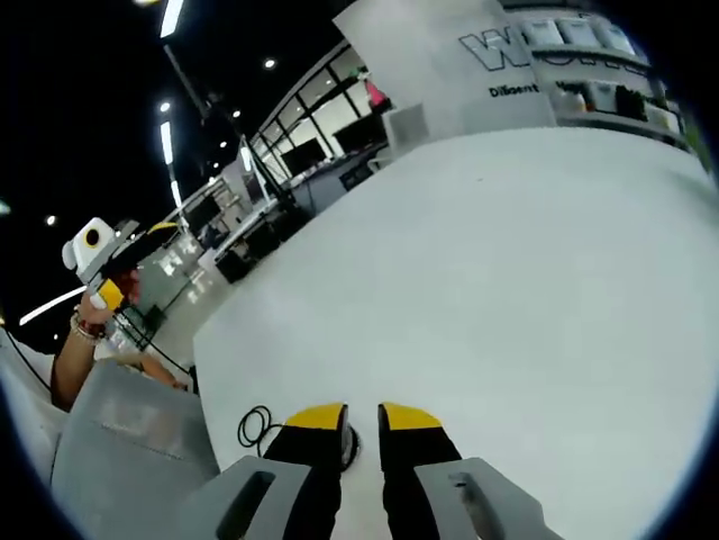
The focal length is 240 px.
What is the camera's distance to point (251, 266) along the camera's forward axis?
3534 millimetres

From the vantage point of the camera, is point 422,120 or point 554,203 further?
point 422,120

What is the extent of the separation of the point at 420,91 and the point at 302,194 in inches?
60.87

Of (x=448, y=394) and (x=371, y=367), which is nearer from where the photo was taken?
(x=448, y=394)

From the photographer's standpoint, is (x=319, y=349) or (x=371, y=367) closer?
(x=371, y=367)

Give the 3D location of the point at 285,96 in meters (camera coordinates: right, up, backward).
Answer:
(-1.295, 3.208, -2.911)

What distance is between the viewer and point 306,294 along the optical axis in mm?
351

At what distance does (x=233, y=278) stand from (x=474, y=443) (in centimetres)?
395.9

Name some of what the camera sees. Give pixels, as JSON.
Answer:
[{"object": "rings", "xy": [256, 428]}]

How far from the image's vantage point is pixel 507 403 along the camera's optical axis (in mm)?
118

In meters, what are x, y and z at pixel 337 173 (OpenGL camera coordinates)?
(-0.224, 1.008, -1.961)

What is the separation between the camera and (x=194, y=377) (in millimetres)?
714

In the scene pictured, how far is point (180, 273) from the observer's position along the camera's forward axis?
13.211ft

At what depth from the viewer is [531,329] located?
0.145m

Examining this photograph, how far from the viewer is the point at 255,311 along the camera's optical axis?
40.1 cm

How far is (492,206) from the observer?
11.65 inches

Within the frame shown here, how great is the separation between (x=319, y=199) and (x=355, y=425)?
216.4cm

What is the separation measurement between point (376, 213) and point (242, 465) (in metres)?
0.479
